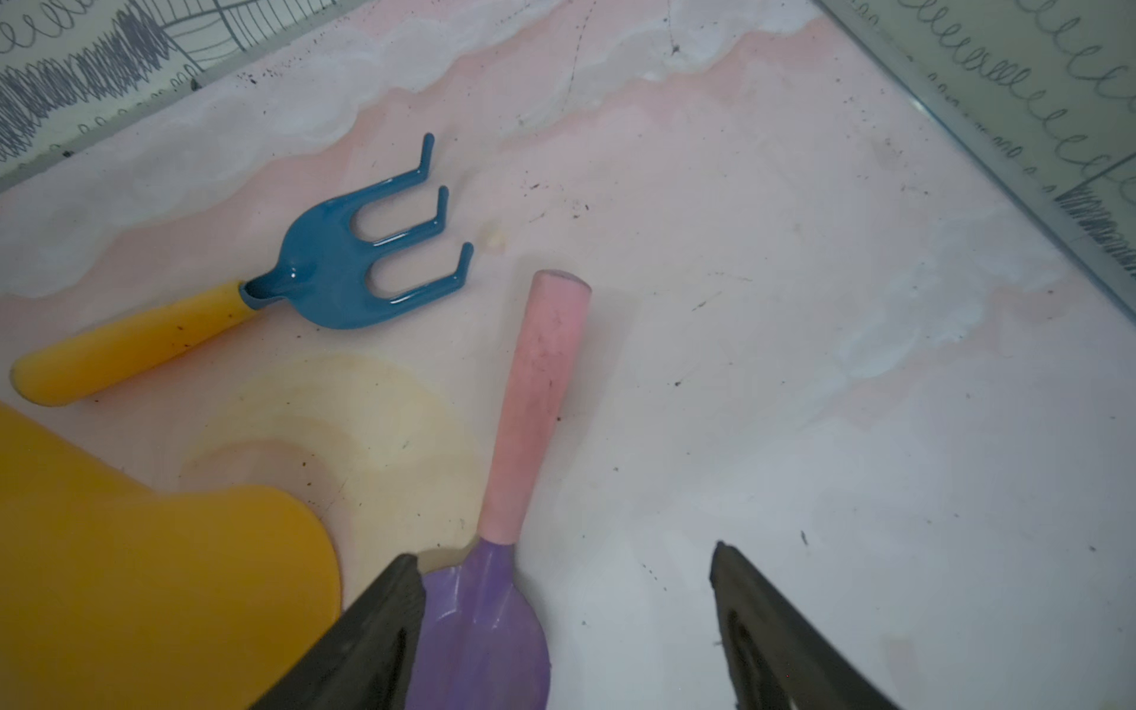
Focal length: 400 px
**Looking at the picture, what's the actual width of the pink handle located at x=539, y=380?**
23 millimetres wide.

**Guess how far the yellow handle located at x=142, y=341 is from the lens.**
The depth is 183 millimetres.

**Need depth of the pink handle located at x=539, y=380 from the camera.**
I'd say 155 millimetres.

